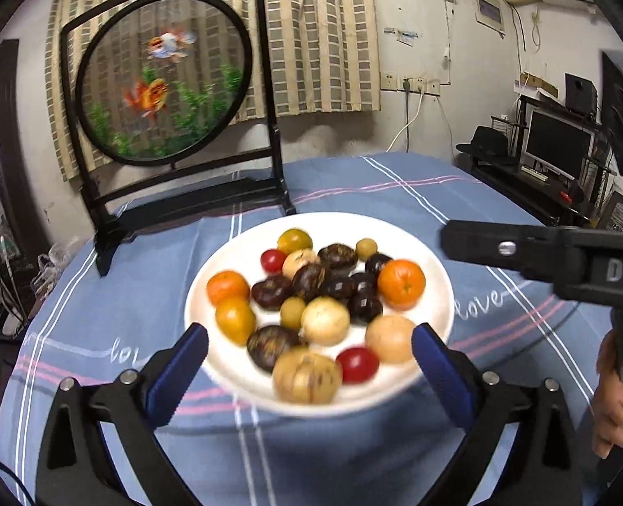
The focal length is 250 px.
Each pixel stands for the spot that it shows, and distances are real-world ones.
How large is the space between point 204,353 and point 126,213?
15.55 inches

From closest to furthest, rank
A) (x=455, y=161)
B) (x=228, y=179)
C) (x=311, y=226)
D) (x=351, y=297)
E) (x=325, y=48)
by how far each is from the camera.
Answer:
(x=351, y=297) < (x=311, y=226) < (x=228, y=179) < (x=325, y=48) < (x=455, y=161)

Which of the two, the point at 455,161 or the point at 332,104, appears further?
the point at 455,161

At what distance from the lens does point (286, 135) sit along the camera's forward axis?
38.32 inches

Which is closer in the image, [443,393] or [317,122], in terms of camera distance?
[443,393]

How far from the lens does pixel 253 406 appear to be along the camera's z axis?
0.552 ft

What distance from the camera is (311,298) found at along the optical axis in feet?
0.737

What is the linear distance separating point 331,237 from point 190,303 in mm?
187

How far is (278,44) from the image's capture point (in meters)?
0.668

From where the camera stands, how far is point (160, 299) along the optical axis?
26.1 cm

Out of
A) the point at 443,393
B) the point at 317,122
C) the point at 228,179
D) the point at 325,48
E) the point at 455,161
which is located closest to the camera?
the point at 443,393

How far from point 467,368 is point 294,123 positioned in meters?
1.058

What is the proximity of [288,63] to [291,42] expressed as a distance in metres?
0.092

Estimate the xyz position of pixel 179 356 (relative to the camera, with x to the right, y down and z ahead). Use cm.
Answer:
(-4.9, 3.9, 8.0)

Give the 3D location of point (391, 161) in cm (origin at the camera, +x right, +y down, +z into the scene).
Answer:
(18.5, -21.1, 53.9)

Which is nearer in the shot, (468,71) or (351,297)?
(351,297)

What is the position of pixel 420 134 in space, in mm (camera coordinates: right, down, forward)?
(532, -577, 1052)

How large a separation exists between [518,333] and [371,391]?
0.170 m

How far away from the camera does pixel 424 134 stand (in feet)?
3.456

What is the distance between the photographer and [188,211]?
389 millimetres

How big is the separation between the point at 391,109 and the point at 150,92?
39.92 inches

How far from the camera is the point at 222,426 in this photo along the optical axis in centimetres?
15.3

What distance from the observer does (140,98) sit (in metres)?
0.261
